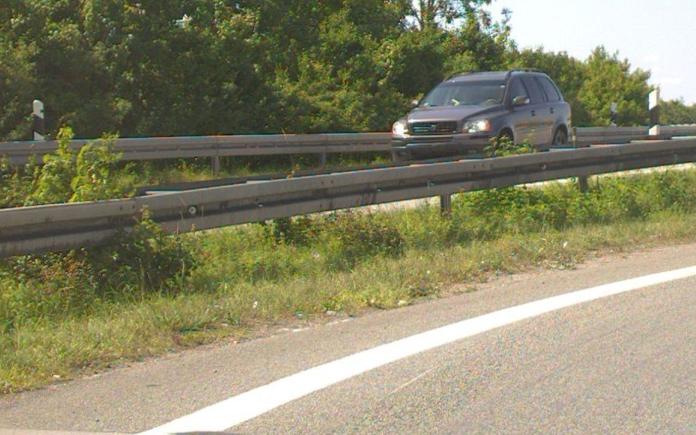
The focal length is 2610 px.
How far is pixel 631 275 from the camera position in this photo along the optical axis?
69.2 ft

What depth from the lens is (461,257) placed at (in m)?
22.1

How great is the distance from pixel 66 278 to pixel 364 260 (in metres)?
4.27

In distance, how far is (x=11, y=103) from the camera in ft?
121

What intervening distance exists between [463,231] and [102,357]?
401 inches

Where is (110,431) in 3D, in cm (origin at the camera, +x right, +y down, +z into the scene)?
(-104, 93, 1157)

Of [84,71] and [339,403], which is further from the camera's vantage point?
[84,71]

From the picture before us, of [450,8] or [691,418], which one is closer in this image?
[691,418]

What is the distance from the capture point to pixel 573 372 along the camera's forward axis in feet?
46.1

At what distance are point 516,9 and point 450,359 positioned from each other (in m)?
46.2

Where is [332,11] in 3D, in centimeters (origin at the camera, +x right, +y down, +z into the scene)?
(-33, -423, 5408)

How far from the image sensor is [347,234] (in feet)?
72.5

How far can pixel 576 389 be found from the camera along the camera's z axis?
13191 mm

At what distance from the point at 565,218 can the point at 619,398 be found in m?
13.6

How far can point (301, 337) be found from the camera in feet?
51.7

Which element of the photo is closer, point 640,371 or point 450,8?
point 640,371

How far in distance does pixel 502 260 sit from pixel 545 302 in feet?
11.2

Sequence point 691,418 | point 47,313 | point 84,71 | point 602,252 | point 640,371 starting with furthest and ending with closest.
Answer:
point 84,71
point 602,252
point 47,313
point 640,371
point 691,418

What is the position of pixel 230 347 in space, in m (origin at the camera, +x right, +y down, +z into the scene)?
(-0.68, 0.75, 15.24)

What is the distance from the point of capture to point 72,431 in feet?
37.8

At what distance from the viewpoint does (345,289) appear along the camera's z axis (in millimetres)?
18593

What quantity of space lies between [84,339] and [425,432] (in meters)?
3.36

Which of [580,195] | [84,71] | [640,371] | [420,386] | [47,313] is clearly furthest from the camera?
[84,71]
